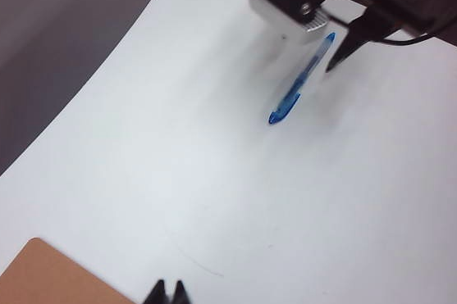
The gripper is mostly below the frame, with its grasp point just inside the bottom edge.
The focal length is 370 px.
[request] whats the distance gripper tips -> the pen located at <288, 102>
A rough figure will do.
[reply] roughly 35 centimeters
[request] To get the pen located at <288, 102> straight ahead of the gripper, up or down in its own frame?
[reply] down
